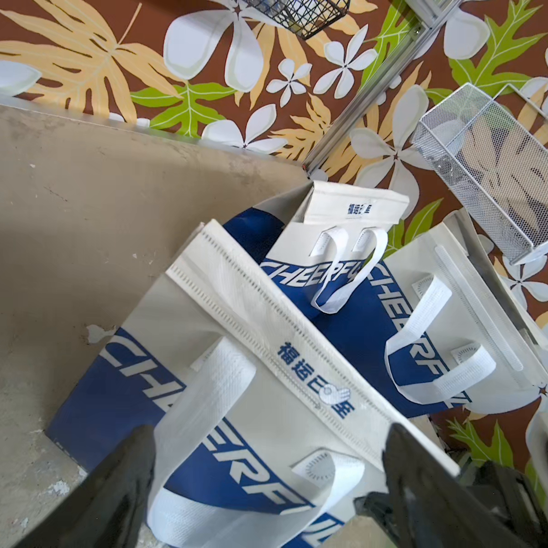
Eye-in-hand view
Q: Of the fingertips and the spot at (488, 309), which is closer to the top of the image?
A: The spot at (488, 309).
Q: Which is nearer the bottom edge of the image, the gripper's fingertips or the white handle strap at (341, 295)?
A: The gripper's fingertips.
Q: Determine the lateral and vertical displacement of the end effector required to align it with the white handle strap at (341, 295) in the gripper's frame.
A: Right: 9.2 centimeters, down: 12.7 centimeters.
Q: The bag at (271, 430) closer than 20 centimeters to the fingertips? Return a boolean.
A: True
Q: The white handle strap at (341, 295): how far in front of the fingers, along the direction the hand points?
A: 28.9 centimeters.
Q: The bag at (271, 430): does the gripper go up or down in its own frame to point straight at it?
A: Down.
